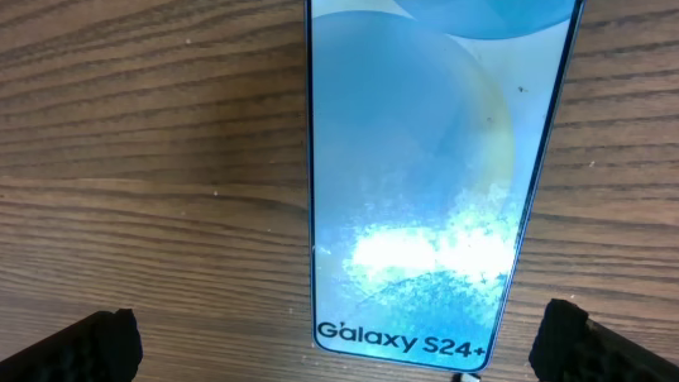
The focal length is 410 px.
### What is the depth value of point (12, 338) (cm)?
23.2 centimetres, roughly.

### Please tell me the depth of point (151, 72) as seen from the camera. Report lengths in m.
Looks like 0.144 metres.

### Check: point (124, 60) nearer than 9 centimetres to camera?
No.

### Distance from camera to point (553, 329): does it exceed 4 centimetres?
Yes.

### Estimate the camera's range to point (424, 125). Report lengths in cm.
13.0 centimetres.

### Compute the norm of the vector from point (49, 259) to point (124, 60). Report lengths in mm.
My estimate is 118 millimetres.

